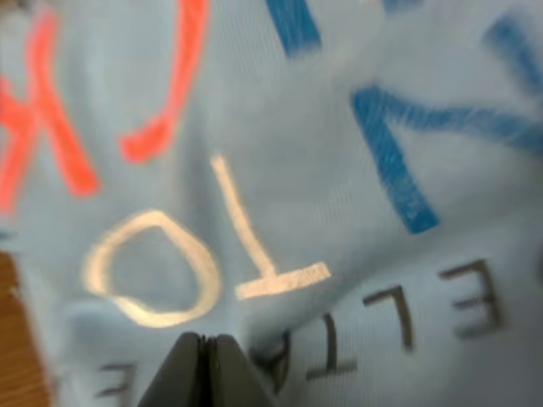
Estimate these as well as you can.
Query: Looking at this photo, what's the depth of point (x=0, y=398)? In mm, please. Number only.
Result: 284
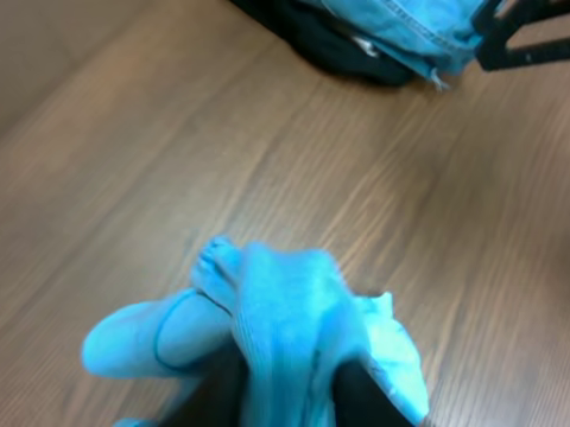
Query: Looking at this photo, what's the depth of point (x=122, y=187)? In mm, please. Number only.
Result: 439
